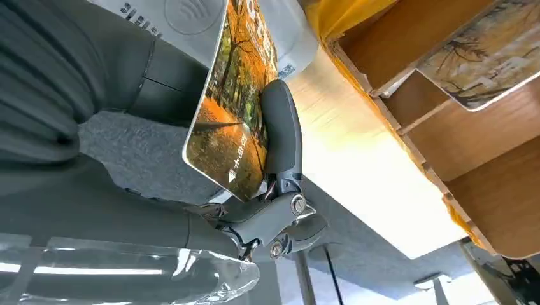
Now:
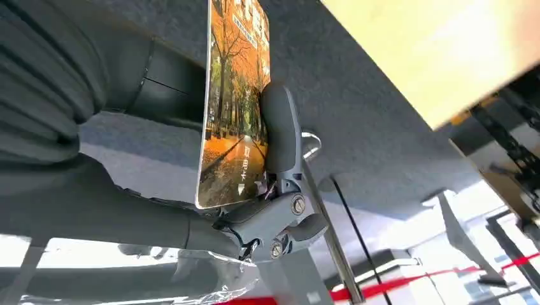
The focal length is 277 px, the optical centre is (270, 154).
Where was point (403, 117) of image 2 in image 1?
hidden
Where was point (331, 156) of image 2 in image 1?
[326, 227]
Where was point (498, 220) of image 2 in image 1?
out of view
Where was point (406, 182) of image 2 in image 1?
[400, 261]
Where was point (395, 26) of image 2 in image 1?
[374, 195]
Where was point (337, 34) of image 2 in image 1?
hidden
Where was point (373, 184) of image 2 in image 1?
[366, 259]
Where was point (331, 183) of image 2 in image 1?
[322, 252]
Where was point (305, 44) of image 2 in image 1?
hidden
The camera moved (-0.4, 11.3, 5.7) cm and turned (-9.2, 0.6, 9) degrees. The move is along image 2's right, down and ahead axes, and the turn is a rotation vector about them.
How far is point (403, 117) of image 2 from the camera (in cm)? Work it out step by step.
Same point in image 1: hidden, so can't triangulate
Depth ~ 176.6 cm
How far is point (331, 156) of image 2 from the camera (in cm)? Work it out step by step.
Same point in image 1: (326, 227)
Lens distortion: small
Without the rotation = (326, 227) rotated by (9.2, -0.6, -9) degrees = (329, 172)
Shift in y = 172 - 156 = 16 px
Pixels from centre = 172 - 154 = 18 px
Depth = (focal length * move down - pixels from centre * move ahead) / shift = (277 * 11.3 - 18 * 5.7) / 16 = (3130.1 - 102.6) / 16 = 3027.5 / 16 = 189.2 cm
